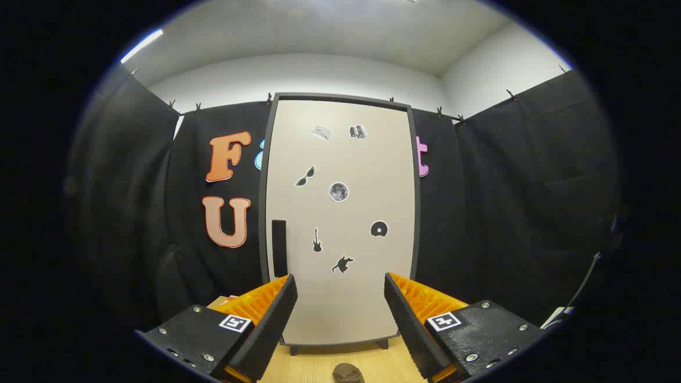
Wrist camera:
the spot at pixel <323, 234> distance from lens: 38.6 centimeters
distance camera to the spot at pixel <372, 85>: 132.1 centimeters
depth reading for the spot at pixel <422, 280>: 102.3 centimeters
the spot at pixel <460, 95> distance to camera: 121.1 centimeters
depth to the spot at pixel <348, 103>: 42.6 centimeters
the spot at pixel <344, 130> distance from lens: 41.4 centimeters
